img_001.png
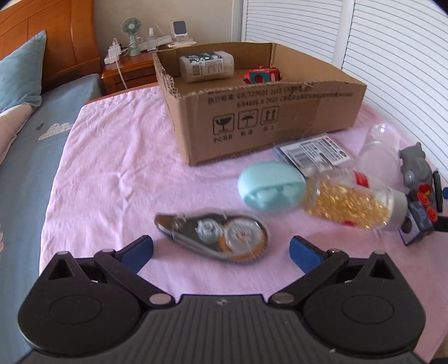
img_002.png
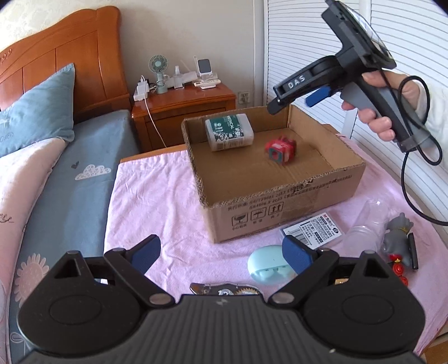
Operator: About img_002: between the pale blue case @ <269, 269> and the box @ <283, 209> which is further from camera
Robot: The box, by depth.
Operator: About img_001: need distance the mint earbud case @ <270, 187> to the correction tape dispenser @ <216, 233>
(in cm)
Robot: Straight line: 5.6 centimeters.
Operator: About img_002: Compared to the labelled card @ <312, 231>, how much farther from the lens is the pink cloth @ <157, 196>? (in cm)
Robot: Just about 8.1 centimeters.
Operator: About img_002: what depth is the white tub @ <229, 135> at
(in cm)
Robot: I'd say 38.0 centimeters.
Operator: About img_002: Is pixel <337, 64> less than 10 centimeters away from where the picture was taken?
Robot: No
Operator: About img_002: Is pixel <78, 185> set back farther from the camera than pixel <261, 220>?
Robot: Yes
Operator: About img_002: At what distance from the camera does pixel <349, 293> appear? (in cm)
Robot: Pixel <349, 293> sits about 5.4 centimeters away.
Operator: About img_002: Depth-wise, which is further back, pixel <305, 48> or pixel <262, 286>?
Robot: Pixel <305, 48>, by depth.
